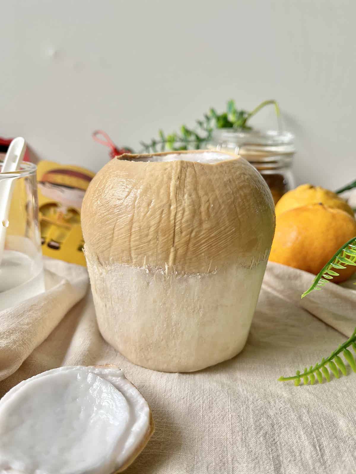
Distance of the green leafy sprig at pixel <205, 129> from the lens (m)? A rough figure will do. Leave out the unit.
0.56
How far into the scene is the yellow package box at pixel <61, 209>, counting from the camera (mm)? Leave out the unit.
527
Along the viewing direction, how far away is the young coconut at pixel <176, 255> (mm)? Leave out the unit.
359
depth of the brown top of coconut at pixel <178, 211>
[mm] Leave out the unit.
356
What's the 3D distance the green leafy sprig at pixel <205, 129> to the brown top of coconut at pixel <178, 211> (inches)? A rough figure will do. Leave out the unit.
9
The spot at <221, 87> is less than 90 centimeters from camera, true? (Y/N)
Y
